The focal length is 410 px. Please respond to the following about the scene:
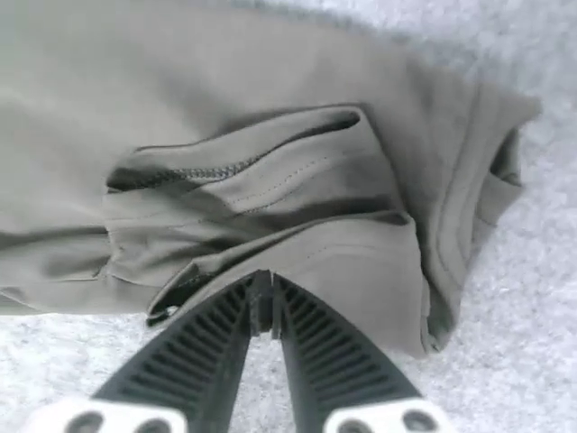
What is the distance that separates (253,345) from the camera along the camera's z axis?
0.21 metres

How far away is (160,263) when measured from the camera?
173 mm

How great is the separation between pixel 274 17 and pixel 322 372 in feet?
0.38

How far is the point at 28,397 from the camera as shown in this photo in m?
0.23

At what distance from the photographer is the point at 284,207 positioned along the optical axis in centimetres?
16.4

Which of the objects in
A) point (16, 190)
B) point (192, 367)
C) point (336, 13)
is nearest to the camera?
point (192, 367)

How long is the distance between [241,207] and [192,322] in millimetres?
68

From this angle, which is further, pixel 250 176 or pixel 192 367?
pixel 250 176

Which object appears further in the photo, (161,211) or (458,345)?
(458,345)

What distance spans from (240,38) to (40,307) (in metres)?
0.14

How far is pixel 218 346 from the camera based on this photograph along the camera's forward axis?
97 millimetres

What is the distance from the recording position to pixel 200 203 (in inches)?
6.38

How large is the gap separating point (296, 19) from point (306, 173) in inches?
2.13

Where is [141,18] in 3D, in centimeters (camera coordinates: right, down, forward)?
(-5.5, -7.0, 14.3)

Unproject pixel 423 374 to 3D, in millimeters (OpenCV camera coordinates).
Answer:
(66, 83, 215)

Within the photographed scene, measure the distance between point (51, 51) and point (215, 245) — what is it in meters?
0.09

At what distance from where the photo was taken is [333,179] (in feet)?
0.52

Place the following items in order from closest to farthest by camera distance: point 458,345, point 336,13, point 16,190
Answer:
1. point 336,13
2. point 16,190
3. point 458,345

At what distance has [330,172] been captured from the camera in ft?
0.51

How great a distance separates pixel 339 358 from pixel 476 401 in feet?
0.56

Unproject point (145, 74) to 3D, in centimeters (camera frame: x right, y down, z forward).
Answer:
(-5.6, -5.2, 15.0)

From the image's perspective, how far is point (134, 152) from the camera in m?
0.16

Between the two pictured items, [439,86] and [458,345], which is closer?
[439,86]
